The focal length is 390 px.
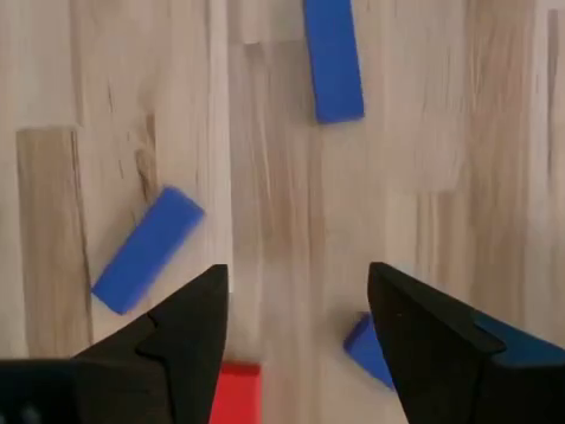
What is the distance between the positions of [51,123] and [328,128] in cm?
16.6

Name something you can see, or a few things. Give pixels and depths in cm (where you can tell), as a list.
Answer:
- purple bar [147,250]: 21.4 cm
- red block [235,390]: 21.6 cm
- purple block [372,347]

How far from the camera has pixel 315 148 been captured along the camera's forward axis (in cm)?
22.3

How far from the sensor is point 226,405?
8.52 inches

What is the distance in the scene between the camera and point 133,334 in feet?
0.21

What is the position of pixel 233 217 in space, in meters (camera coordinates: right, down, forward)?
(-0.029, 0.003, 0.225)

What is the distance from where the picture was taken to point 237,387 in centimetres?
21.6

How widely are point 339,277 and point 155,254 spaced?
0.11 metres

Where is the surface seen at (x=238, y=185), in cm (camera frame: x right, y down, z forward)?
(-2.6, -1.6, 22.5)

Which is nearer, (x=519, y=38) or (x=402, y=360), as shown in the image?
(x=402, y=360)

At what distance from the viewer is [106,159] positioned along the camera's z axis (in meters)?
0.23

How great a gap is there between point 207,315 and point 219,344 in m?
0.01

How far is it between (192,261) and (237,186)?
0.171ft

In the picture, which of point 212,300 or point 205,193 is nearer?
point 212,300

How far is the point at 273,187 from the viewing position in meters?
0.22

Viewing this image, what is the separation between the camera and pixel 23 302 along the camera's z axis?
0.757ft

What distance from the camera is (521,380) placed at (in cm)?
5.2
